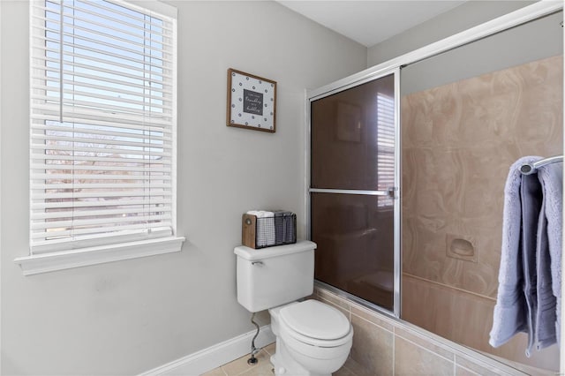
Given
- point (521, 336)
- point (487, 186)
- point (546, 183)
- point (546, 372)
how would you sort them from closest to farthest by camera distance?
point (546, 183) < point (546, 372) < point (521, 336) < point (487, 186)

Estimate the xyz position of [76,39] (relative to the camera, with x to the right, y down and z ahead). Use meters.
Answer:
(-1.02, -0.74, 1.39)

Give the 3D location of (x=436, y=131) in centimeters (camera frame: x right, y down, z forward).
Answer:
(123, -46, 223)

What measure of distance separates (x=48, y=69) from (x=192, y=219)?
1.01 meters

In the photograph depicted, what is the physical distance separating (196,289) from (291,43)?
6.25 ft

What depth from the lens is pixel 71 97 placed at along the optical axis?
4.53ft

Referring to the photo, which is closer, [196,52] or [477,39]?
[477,39]

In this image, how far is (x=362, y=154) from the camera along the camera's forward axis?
1873mm

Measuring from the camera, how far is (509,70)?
187cm

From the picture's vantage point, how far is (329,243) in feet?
7.13

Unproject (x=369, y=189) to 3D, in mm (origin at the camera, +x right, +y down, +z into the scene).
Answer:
(571, 9, 1834)

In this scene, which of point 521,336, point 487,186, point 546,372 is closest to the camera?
point 546,372

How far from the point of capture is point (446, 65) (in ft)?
7.12

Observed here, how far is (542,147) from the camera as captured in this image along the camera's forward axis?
172 centimetres

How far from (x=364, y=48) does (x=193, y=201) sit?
2.25 meters

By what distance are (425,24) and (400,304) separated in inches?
87.1

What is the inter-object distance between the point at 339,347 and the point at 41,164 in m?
1.69

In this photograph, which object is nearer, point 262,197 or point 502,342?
point 502,342

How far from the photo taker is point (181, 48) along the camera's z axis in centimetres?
167

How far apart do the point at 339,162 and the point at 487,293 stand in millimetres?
1362

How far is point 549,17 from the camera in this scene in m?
1.23

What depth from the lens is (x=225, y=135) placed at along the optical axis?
1.84m
